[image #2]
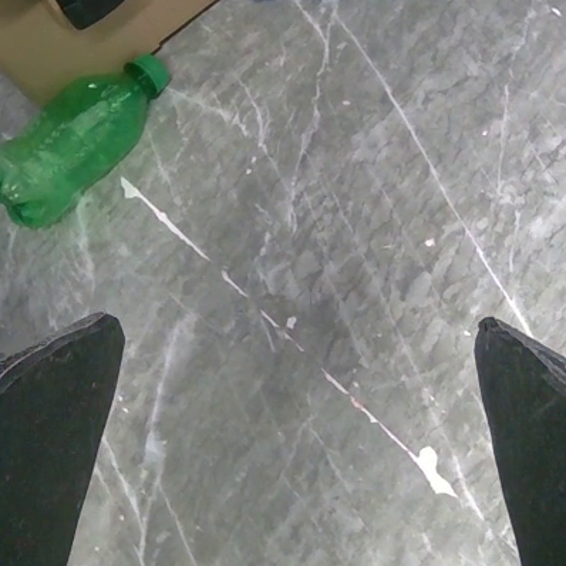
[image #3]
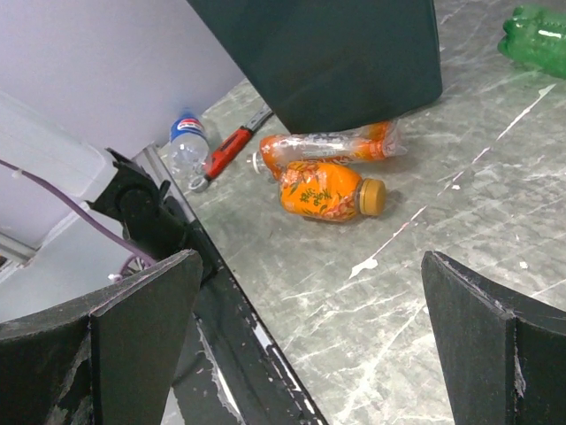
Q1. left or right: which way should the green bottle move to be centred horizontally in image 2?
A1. right

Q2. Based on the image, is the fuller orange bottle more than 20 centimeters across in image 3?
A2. No

